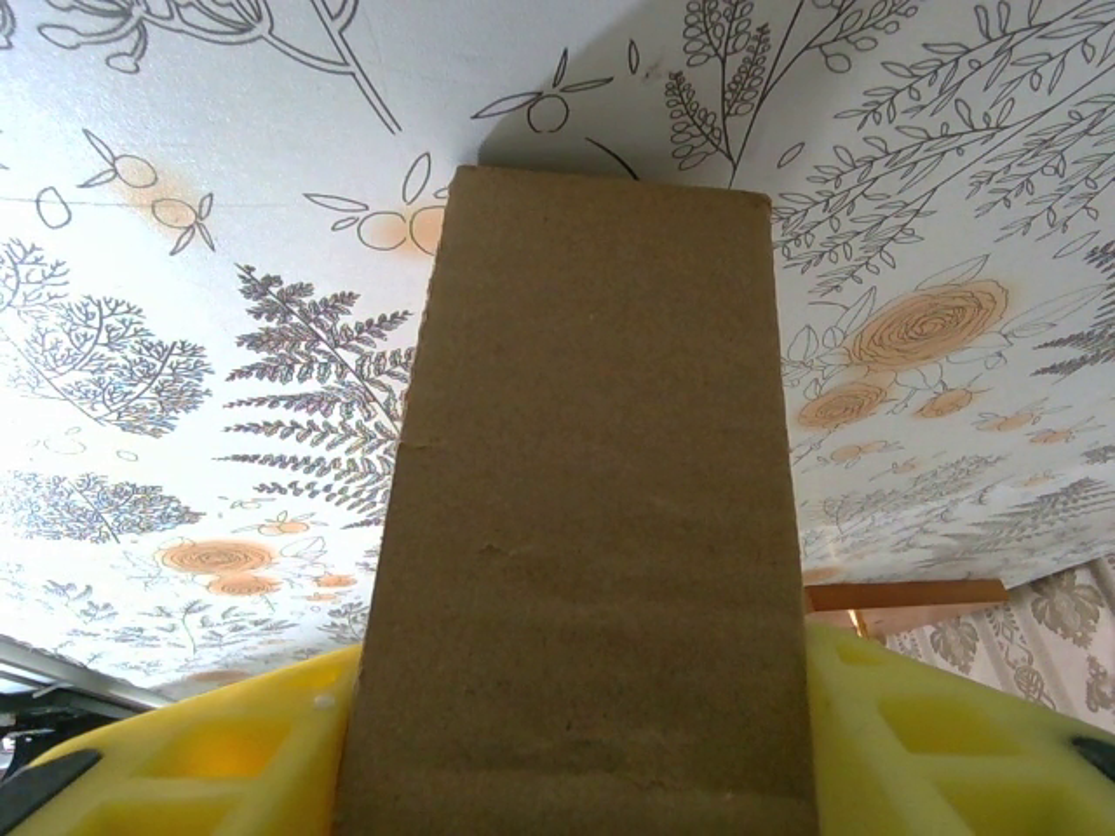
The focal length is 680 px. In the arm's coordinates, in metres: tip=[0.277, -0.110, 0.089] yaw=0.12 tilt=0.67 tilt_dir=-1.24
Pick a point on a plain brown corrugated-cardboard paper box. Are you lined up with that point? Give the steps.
Plain brown corrugated-cardboard paper box: at (586, 645)
Going straight down, the gripper lands at: (501, 244)
Error right in the image: about 0.001 m
Error up in the image: about 0.018 m, after correcting for the viewing angle (in raw pixels, the point is below the landing spot)
Image right, in the arm's axes = (cos(yaw), sin(yaw)) = (cos(0.12), sin(0.12)) = (0.993, 0.120)
Image up, in the arm's axes = (-sin(yaw), cos(yaw)) = (-0.120, 0.993)
Move = error right * image right + error up * image up = 0.001 * (0.993, 0.120) + 0.018 * (-0.120, 0.993) = (-0.001, 0.018) m
New position = tip + move = (0.277, -0.110) + (-0.001, 0.018) = (0.276, -0.092) m
Length of the move = sqrt((-0.001)^2 + 0.018^2) = 0.018 m
Lined up (within 0.02 m)? 0.018 < 0.02, so yes
